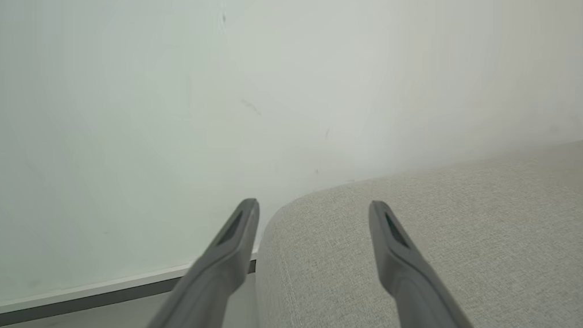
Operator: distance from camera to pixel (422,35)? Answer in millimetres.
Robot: ~594 millimetres
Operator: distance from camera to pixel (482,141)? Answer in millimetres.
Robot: ~722 millimetres
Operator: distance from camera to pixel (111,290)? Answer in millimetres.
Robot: ~682 millimetres
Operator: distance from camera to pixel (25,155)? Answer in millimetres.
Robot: ~550 millimetres
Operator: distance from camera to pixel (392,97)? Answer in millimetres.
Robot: ~635 millimetres
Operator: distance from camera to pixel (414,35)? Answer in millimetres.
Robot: ~591 millimetres
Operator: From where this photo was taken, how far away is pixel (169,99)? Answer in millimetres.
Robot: ~561 millimetres
